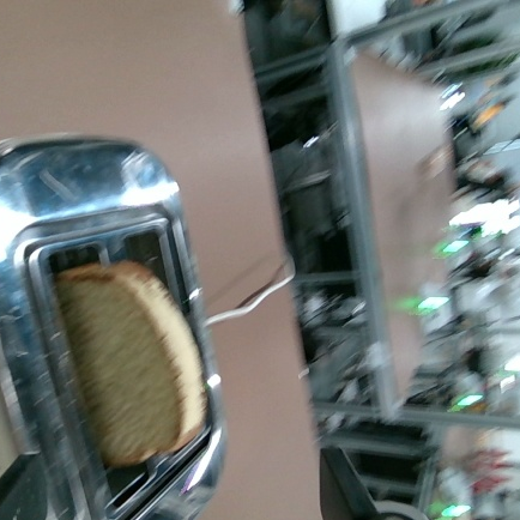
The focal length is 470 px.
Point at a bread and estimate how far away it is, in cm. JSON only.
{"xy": [130, 361], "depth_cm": 23.0}
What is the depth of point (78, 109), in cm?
46.2
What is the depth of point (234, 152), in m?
0.715
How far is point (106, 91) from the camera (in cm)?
49.6
